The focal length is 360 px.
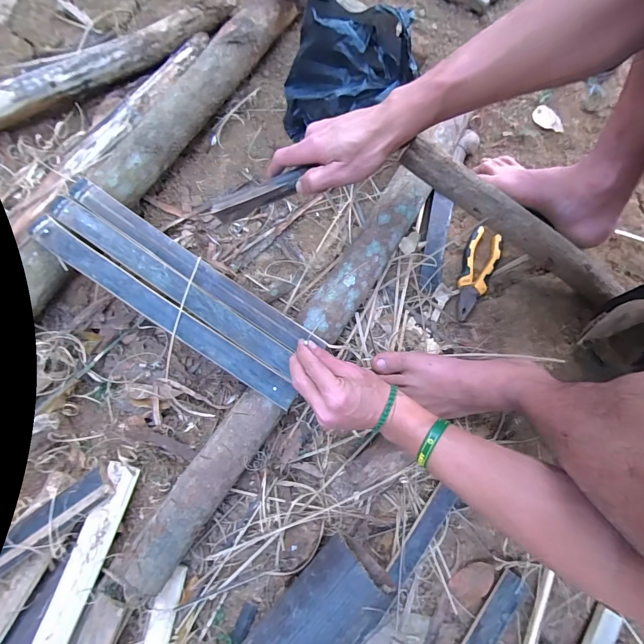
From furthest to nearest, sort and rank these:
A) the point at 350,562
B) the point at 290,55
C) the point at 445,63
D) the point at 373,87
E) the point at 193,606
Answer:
the point at 290,55 > the point at 373,87 > the point at 193,606 > the point at 350,562 > the point at 445,63

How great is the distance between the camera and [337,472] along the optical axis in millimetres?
480

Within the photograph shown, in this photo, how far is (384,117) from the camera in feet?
1.178

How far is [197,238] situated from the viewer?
56.3 centimetres

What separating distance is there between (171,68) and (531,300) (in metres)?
0.678

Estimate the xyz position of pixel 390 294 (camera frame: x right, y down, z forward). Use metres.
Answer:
(0.102, -0.041, 0.544)

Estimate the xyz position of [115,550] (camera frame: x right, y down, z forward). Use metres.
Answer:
(-0.259, 0.287, 0.459)

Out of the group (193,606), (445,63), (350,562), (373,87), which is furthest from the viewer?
(373,87)

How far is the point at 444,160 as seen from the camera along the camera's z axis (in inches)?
17.94

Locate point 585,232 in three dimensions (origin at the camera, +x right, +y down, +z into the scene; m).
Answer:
(0.384, -0.130, 0.532)

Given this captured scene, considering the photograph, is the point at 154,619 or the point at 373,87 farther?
the point at 373,87

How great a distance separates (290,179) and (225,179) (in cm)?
24.0

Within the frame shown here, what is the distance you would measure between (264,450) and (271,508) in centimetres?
7.2

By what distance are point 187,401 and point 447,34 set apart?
770 millimetres

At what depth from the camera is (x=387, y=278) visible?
550 mm

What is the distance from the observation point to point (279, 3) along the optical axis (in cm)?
59.7

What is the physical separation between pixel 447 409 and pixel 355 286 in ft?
0.670

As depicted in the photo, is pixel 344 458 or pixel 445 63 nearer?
pixel 445 63

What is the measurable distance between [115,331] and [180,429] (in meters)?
0.162

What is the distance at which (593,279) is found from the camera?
20.10 inches

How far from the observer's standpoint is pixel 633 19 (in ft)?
0.919

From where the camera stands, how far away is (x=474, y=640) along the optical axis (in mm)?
445

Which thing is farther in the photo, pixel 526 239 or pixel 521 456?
pixel 526 239
